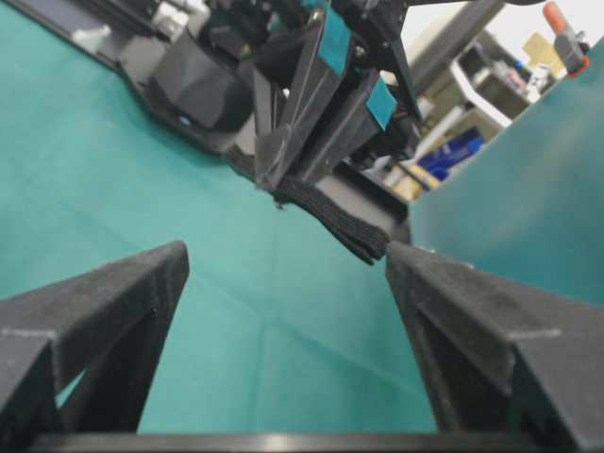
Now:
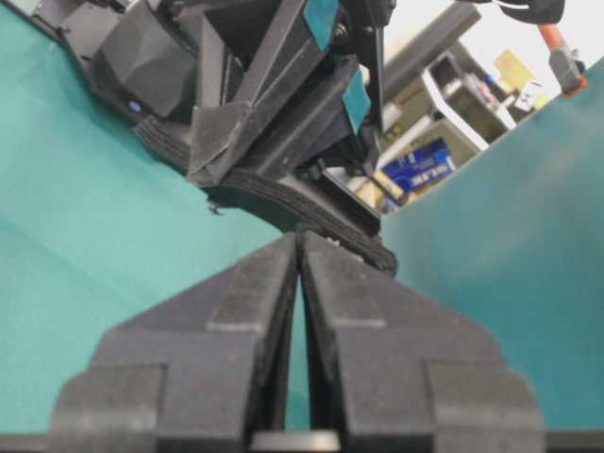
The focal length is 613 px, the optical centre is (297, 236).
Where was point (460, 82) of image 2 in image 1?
[488, 71]
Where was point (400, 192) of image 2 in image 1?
[437, 182]
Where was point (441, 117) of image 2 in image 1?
[472, 107]
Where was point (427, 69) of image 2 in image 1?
[454, 60]
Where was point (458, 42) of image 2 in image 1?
[485, 31]
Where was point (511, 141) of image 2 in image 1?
[523, 123]
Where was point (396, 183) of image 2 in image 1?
[433, 175]
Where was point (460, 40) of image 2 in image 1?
[486, 28]
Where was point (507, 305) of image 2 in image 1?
[522, 269]
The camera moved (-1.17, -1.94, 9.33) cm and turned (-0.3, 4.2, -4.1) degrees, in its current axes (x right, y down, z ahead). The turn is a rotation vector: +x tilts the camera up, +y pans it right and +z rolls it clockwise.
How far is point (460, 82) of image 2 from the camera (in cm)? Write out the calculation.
Same point in image 1: (488, 71)
Lens distortion: small
Without the rotation = (488, 71) rotated by (0.3, -4.2, 4.1) degrees = (451, 83)
Parallax in x = 451 − 460 = -9 px, too small to triangulate
Estimated depth ≈ 241.5 cm
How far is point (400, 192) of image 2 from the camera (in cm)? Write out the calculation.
Same point in image 1: (437, 182)
Lens distortion: small
Without the rotation = (437, 182) rotated by (0.3, -4.2, 4.1) degrees = (394, 188)
Parallax in x = 394 − 400 = -6 px, too small to triangulate
Estimated depth ≈ 284.3 cm
